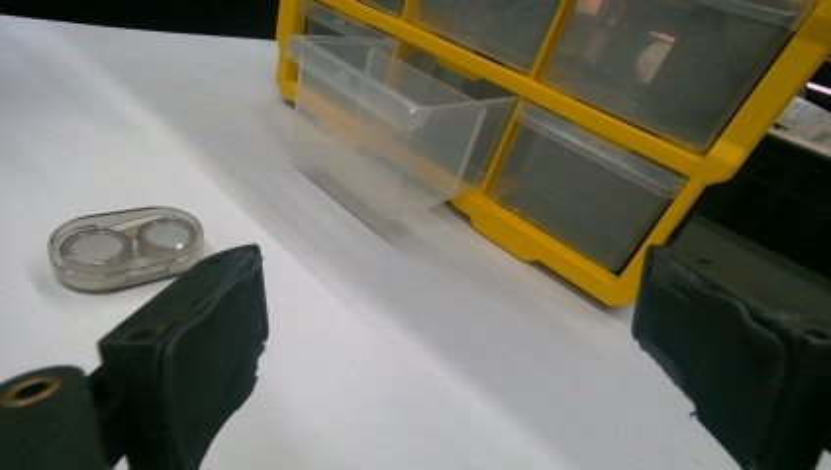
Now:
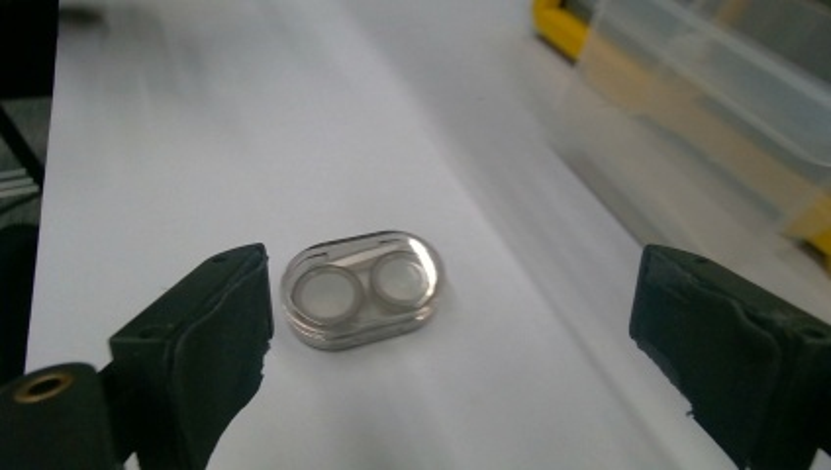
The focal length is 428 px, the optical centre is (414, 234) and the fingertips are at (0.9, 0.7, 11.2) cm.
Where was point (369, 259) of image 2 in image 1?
[136, 225]
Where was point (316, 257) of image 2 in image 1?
[86, 224]
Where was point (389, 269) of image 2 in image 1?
[154, 231]
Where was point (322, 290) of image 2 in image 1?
[91, 245]
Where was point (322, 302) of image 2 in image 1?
[90, 252]
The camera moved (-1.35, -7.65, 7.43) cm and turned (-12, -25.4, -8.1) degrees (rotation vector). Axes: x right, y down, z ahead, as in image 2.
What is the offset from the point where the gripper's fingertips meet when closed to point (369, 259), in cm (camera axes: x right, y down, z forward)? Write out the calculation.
Same point in image 1: (136, 225)
Lens distortion: small
With the camera's turn undone = (136, 225) rotated by (12, 25.4, 8.1) degrees = (362, 119)
Parallax in y = 119 - 259 = -140 px
Pixels from centre = 119 - 234 = -115 px
Depth = (focal length × move down - pixels from centre × move ahead) / parallax = (428 × (-7.65) - (-115) × 7.43) / (-140) = (-3274.2 - (-854.45)) / (-140) = -2419.75 / (-140) = 17.3 cm
Right of the camera = (x - centre x) × depth / focal length = (369 - 414) × 17.3 / 428 = -1.8 cm
Down from the camera = (y - centre y) × depth / focal length = (259 - 234) × 17.3 / 428 = 1.0 cm
Offset = (right, down, depth) - fingertips = (-1.8, 1.0, 17.3) - (0.9, 0.7, 11.2) = (-2.7, 0.3, 6.1) cm
If I closed now, would that point be between the fingertips? no
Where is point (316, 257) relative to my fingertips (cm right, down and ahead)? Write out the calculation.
Same point in image 1: (86, 224)
Lens distortion: small
With the camera's turn undone = (86, 224) rotated by (12, 25.4, 8.1) degrees = (326, 115)
Parallax in y = 115 - 257 = -142 px
Pixels from centre = 115 - 234 = -119 px
Depth = (focal length × move down - pixels from centre × move ahead) / parallax = (428 × (-7.65) - (-119) × 7.43) / (-142) = (-3274.2 - (-884.17)) / (-142) = -2390.03 / (-142) = 16.8 cm
Right of the camera = (x - centre x) × depth / focal length = (316 - 414) × 16.8 / 428 = -3.8 cm
Down from the camera = (y - centre y) × depth / focal length = (257 - 234) × 16.8 / 428 = 0.9 cm
Offset = (right, down, depth) - fingertips = (-3.8, 0.9, 16.8) - (0.9, 0.7, 11.2) = (-4.7, 0.2, 5.6) cm
If I closed now, would that point be between the fingertips? no
